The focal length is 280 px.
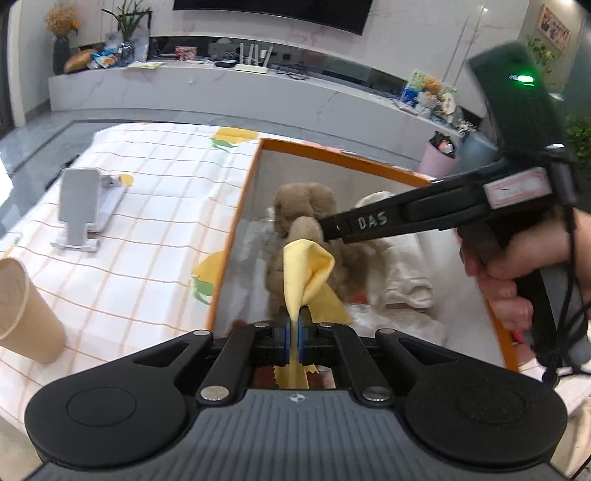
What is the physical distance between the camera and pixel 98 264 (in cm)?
24.4

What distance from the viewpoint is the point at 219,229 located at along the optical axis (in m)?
0.32

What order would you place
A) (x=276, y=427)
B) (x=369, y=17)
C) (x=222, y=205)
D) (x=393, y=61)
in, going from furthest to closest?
(x=393, y=61) > (x=369, y=17) > (x=222, y=205) > (x=276, y=427)

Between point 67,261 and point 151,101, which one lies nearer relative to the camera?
point 67,261

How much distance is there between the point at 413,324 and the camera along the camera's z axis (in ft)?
0.76

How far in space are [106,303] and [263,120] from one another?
153.2cm

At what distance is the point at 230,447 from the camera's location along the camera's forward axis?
4.4 centimetres

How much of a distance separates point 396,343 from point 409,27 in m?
1.93

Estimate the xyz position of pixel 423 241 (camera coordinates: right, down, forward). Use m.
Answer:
(0.141, -0.006, 0.285)

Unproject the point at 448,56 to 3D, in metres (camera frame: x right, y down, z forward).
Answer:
(1.025, -1.283, 1.316)

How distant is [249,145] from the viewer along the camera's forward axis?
474mm

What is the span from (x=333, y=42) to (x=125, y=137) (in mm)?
1516

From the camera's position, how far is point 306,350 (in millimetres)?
95

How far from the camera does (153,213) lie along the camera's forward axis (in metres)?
0.31

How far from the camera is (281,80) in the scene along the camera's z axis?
4.406ft

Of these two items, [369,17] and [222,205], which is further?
[369,17]

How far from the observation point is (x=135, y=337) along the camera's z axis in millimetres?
208

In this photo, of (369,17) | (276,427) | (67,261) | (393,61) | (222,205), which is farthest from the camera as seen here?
(393,61)

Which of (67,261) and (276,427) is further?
(67,261)

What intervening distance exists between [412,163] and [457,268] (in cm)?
160.8

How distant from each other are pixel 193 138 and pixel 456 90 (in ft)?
6.26

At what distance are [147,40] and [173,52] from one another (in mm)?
219

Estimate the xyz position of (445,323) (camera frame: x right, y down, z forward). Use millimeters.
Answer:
(141, 73, 227)
